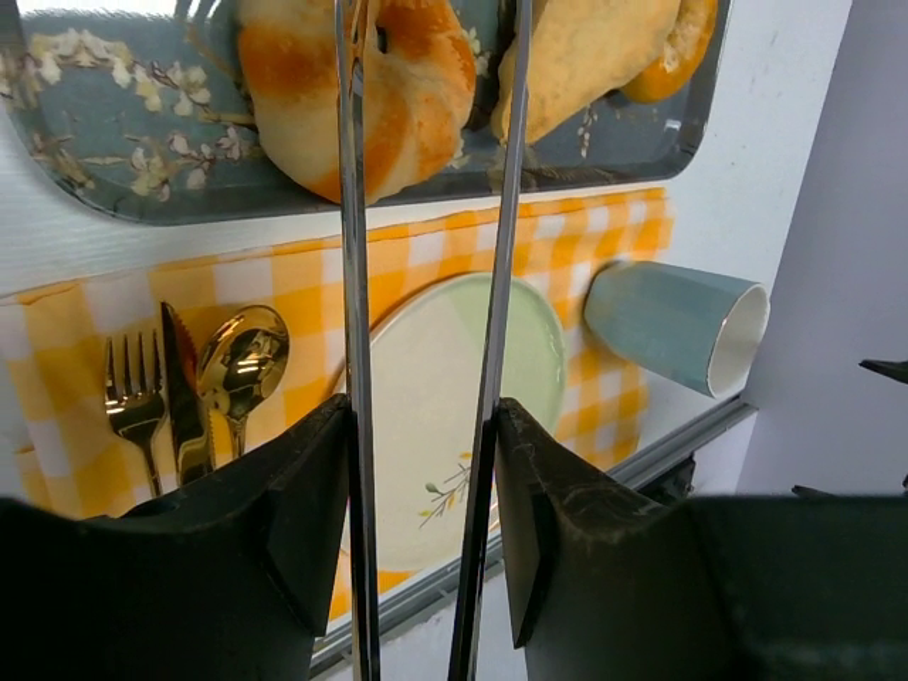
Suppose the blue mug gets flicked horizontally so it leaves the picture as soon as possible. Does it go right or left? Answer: Right
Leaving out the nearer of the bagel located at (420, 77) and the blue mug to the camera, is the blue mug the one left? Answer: Yes
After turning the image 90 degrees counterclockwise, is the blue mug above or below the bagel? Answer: Above
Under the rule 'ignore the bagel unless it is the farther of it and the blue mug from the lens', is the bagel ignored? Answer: Yes
